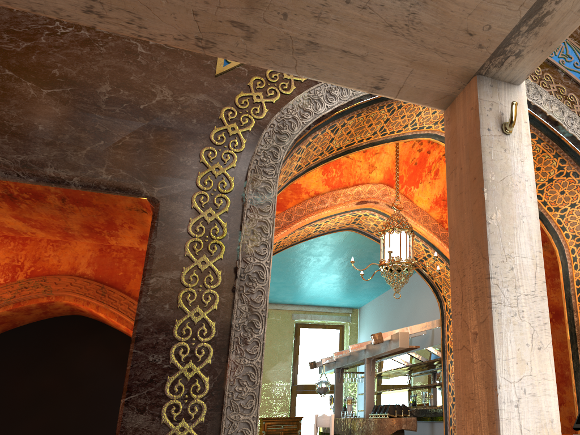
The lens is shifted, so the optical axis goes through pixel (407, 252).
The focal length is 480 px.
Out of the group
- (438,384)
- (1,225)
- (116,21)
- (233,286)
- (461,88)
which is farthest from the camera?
(438,384)

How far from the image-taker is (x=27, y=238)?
5.58 metres

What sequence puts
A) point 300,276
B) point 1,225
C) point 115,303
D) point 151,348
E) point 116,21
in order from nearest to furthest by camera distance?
point 116,21
point 151,348
point 1,225
point 115,303
point 300,276

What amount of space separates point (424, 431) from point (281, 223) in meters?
5.69

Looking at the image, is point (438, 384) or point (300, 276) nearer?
point (438, 384)

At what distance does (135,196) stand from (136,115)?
1.96 feet

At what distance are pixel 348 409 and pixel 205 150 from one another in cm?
866

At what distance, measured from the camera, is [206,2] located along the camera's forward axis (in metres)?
1.38

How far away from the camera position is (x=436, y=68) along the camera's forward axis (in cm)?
168

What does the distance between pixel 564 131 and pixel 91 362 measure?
6312 mm

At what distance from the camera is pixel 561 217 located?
18.7 feet

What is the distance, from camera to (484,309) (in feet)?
4.86

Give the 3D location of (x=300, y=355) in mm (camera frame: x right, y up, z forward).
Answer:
(-3055, -3034, 14165)

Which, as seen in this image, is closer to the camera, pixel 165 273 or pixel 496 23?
pixel 496 23

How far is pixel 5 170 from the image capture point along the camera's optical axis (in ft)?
9.55

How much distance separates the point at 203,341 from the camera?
3.05 m

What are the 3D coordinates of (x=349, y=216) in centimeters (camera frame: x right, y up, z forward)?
(-92, 57, 773)

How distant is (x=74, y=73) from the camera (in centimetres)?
323

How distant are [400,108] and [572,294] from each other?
2952 millimetres

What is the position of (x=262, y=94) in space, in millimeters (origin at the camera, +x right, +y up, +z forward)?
(-1136, 1219, 3740)

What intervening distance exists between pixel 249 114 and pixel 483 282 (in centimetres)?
281

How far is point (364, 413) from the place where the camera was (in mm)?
9099

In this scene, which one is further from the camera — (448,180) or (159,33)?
(448,180)
